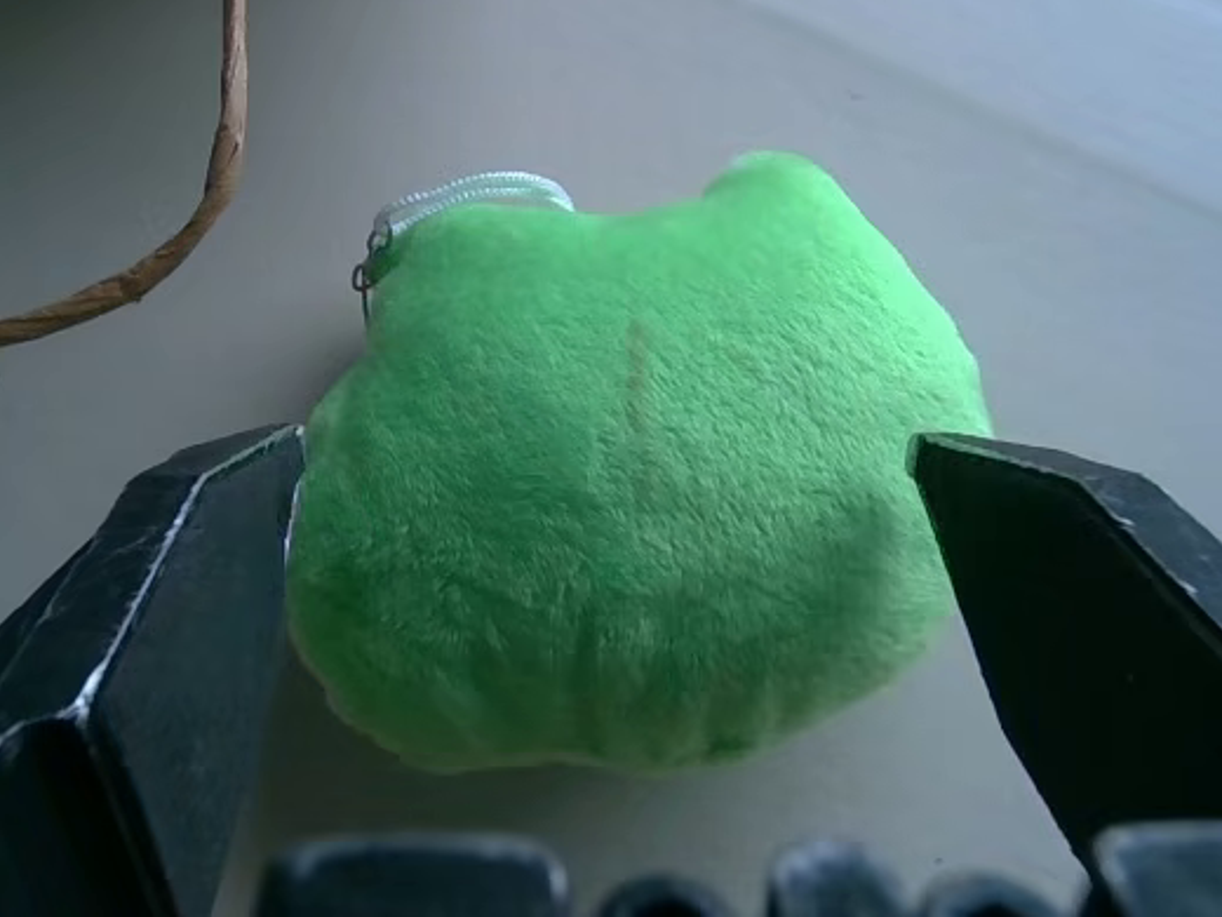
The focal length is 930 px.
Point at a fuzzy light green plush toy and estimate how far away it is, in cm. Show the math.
Pixel: (609, 527)
Opposite edges: (587, 215), (681, 764)
Apparent size = √((681 − 587)² + (764 − 215)²) = 557 px
True size ≈ 6.6 cm
Distance from the camera = focal length × true size ÷ apparent size = 930 × 6.6 ÷ 557 = 11.0 cm
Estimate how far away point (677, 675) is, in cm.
10.1
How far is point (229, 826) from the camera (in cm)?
7.3
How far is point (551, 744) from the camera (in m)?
0.099
